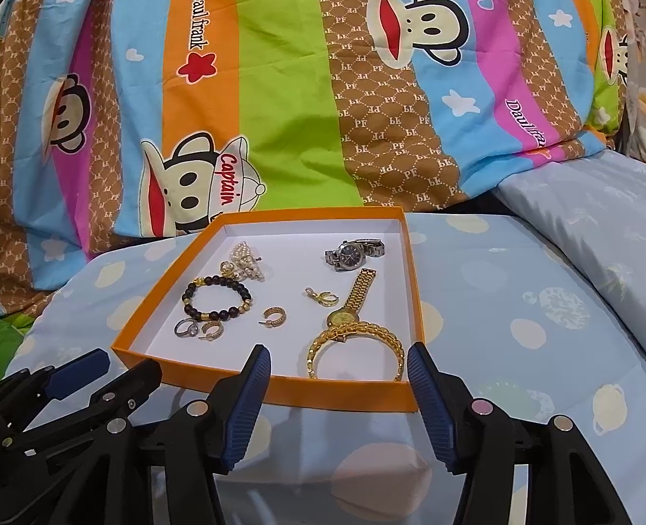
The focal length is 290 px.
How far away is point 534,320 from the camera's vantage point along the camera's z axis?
0.176m

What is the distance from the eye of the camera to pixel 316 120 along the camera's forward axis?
0.387 m

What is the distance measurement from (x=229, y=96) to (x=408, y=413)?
47.1cm

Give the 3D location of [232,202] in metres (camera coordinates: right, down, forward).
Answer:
(-0.133, -0.089, 0.408)

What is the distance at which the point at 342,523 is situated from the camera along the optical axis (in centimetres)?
9.4

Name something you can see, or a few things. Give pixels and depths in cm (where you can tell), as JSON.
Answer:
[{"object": "orange box", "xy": [290, 393], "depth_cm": 14.4}, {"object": "pale blue pillow", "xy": [620, 244]}, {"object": "gold watch", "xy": [353, 300], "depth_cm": 22.0}, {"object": "striped cartoon-monkey blanket", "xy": [290, 78], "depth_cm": 39.0}, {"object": "silver ring", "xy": [186, 328]}, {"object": "silver watch", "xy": [353, 252], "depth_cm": 25.8}]

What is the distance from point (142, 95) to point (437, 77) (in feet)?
1.615

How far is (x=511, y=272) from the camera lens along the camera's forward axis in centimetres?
22.5

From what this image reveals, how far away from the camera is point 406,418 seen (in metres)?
0.137

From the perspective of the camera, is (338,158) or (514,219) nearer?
(514,219)

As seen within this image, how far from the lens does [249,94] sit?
39.4cm

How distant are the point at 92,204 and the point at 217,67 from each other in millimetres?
351

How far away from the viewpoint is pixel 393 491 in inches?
4.13

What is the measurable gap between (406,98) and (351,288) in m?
0.322

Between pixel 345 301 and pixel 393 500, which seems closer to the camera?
pixel 393 500

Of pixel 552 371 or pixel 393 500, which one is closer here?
pixel 393 500

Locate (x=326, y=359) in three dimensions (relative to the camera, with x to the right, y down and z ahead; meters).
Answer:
(0.002, 0.062, 0.181)

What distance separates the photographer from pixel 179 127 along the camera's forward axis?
386 mm
